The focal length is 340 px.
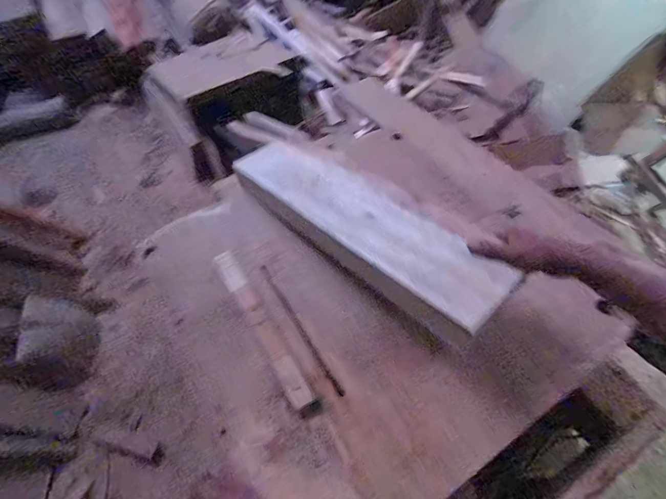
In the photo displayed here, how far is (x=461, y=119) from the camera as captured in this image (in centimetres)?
212.7

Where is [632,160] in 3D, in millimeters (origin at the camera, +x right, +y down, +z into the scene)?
(1558, -464, 1780)

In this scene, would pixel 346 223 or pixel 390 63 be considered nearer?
pixel 346 223

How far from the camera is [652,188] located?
174.2 centimetres

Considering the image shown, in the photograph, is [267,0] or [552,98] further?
[267,0]

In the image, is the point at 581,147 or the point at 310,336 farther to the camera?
the point at 581,147

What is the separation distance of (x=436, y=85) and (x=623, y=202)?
1158 mm

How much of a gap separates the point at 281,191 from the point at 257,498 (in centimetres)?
54.1

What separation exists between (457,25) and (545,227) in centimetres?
162.0

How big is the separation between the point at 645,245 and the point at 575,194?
0.433 meters

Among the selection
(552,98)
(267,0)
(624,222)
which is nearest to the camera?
(624,222)

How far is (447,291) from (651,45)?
2.391 metres

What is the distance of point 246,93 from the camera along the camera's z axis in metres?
1.759

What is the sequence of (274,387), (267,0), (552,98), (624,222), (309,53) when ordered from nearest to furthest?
(274,387)
(624,222)
(552,98)
(309,53)
(267,0)

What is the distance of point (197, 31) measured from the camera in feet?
7.628

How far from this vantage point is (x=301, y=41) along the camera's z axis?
209.1cm

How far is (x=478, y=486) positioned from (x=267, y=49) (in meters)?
2.155

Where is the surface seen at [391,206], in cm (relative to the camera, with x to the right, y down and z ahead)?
(11.2, -8.3, 65.9)

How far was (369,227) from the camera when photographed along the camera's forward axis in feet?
2.059

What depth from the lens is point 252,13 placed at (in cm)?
224.8

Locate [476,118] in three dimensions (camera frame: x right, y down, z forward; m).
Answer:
(0.866, -0.788, 2.066)

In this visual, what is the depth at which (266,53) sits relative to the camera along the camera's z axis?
6.418 feet

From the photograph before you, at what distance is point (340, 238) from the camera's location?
612 mm
